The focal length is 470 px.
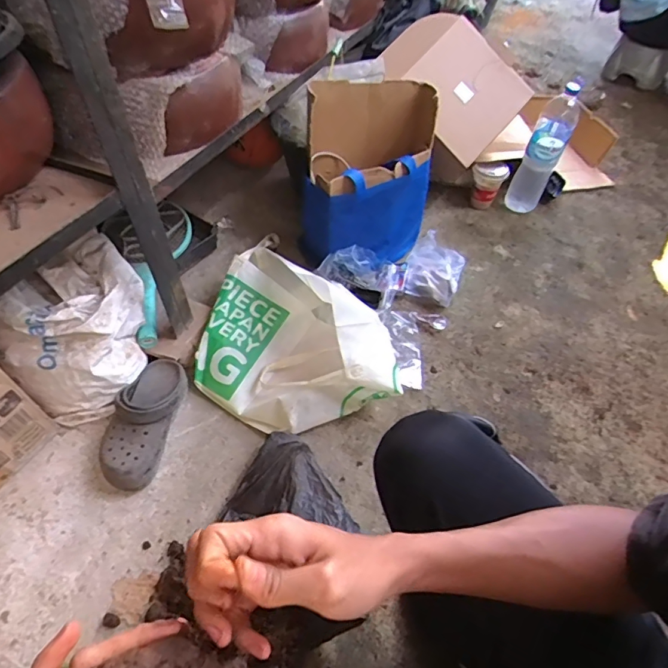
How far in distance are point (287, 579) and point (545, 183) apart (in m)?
1.227

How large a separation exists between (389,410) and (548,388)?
33.0 cm

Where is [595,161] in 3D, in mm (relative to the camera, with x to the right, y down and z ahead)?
(787, -519, 1407)

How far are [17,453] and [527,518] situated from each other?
78.9cm

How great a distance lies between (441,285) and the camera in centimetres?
103.3

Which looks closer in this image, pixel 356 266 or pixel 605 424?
pixel 605 424

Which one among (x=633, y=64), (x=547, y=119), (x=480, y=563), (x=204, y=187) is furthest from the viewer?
(x=633, y=64)

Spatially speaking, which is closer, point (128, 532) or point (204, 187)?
point (128, 532)

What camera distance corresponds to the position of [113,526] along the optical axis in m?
0.746

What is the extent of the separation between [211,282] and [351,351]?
1.470ft

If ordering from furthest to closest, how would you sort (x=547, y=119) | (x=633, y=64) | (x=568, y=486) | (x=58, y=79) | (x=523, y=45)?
(x=523, y=45), (x=633, y=64), (x=547, y=119), (x=568, y=486), (x=58, y=79)

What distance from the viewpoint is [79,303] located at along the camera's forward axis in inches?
30.49

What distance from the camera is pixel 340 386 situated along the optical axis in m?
0.829

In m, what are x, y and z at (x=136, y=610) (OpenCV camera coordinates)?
(-0.289, 0.405, 0.683)

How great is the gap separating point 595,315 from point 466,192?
449 mm

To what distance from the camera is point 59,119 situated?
75.3 centimetres

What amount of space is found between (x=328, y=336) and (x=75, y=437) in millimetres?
513

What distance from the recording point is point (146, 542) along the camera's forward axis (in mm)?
737

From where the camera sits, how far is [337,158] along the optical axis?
1.070 metres

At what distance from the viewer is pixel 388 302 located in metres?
1.027

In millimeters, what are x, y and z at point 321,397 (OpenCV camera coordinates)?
(-22, 115, 842)

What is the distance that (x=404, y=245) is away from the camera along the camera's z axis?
111.1cm

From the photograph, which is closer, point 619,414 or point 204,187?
point 619,414
